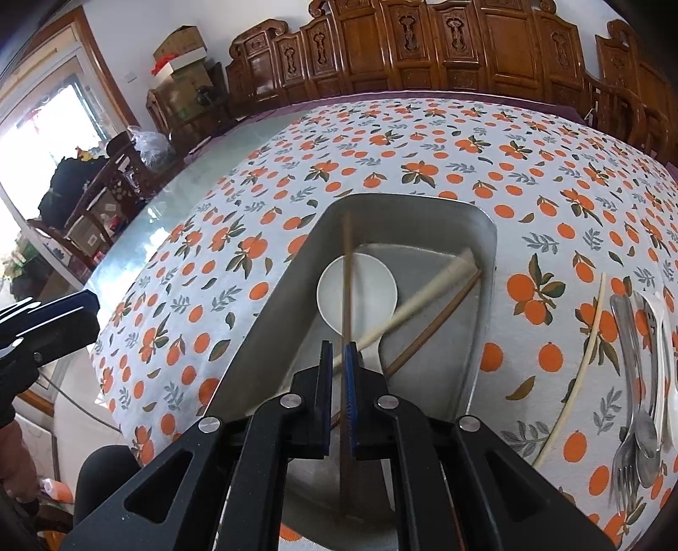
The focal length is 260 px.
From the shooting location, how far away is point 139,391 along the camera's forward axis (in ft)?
0.675

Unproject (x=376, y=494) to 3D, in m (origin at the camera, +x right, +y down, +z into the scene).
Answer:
(0.022, 0.120, 0.114)

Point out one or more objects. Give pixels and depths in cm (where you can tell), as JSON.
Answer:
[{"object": "brown chopstick", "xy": [348, 271], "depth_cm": 18.2}, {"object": "metal tray", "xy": [487, 237], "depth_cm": 14.9}, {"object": "pale chopstick", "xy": [592, 340]}, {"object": "fork", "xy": [630, 374]}, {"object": "tabletop", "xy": [424, 148], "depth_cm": 31.6}, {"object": "white spoon", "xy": [358, 293], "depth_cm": 17.8}]

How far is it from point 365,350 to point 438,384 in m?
0.052

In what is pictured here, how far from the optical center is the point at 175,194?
0.540 m

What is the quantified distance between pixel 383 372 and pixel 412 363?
0.020 m

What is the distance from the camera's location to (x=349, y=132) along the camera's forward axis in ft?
1.367

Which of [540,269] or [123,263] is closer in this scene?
[540,269]

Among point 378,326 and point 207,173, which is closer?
point 378,326

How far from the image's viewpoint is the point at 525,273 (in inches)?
6.67

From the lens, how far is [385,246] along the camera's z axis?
0.723 ft

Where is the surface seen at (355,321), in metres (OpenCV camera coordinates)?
(0.012, 0.024, 0.174)

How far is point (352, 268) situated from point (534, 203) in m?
0.211

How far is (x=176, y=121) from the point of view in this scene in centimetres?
130.5

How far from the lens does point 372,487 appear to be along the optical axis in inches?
4.62

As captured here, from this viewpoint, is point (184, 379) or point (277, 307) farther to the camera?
point (184, 379)

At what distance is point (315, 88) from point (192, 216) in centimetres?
123.7

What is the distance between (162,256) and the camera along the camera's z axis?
353 mm
